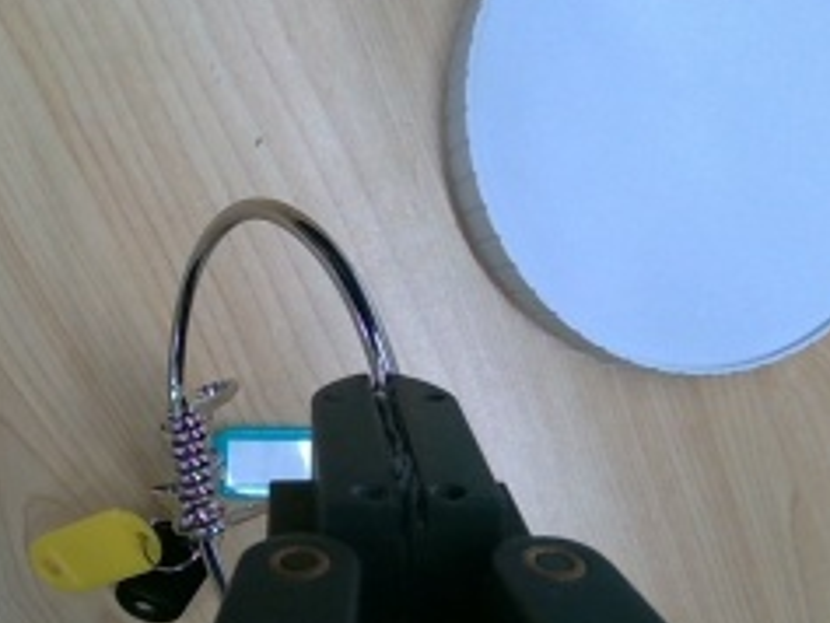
**Question:** From where this photo was taken, how far away is the yellow plastic tag? Use a full sentence.
**Answer:** Along the camera's viewing axis, the yellow plastic tag is 21.6 cm out.

**Question:** How wide should I open the fingers to get around the yellow plastic tag? Use a full sentence.
**Answer:** Measured across, the yellow plastic tag comes to 2.2 cm.

